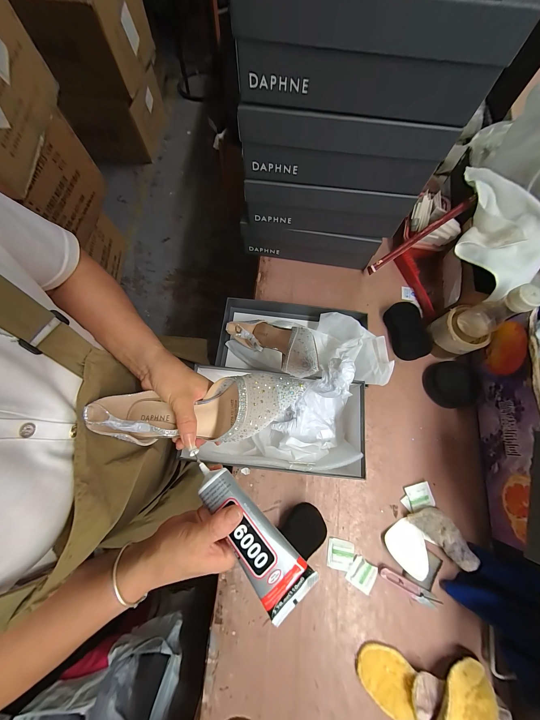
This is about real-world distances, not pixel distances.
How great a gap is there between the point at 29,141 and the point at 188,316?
785mm

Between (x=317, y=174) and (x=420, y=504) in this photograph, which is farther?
(x=420, y=504)

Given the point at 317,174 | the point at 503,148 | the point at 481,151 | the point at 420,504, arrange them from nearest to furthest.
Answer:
the point at 317,174, the point at 420,504, the point at 503,148, the point at 481,151

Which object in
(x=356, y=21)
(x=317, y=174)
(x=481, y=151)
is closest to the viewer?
(x=356, y=21)

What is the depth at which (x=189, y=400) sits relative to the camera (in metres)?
0.291

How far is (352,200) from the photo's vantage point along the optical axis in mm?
432

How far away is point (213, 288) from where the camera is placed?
134.9 centimetres

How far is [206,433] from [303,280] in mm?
416

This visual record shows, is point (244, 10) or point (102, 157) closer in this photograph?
point (244, 10)

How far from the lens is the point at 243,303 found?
1.739 ft

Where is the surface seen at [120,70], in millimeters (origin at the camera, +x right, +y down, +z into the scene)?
(-693, -1341, 1129)

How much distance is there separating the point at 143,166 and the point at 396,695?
2.223 meters

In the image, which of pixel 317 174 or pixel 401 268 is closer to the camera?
pixel 317 174

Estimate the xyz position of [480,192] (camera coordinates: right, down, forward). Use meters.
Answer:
(0.411, -0.328, 0.476)

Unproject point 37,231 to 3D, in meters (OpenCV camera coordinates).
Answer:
(-0.240, -0.133, 0.252)

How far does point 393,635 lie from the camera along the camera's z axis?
387 millimetres

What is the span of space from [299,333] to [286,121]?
28.9cm

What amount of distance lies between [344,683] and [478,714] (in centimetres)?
18.2

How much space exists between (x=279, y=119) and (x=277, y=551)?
1.722 ft

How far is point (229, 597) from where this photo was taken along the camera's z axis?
1.286ft

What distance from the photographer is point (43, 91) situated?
70.9 cm

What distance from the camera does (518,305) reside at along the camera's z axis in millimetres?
378

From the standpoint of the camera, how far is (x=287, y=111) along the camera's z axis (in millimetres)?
323
